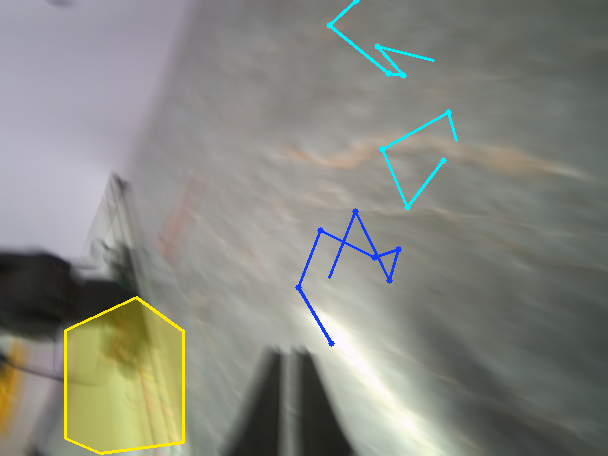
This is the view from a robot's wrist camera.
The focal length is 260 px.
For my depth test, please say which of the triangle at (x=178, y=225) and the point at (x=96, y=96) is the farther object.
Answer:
the point at (x=96, y=96)
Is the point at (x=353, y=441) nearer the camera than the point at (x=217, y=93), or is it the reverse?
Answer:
the point at (x=353, y=441)
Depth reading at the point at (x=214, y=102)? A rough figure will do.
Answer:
313 mm
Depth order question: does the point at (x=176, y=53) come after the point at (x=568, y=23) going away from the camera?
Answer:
yes
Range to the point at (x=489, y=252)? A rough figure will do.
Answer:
117 mm
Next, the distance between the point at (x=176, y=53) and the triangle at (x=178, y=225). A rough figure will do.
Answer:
341 mm
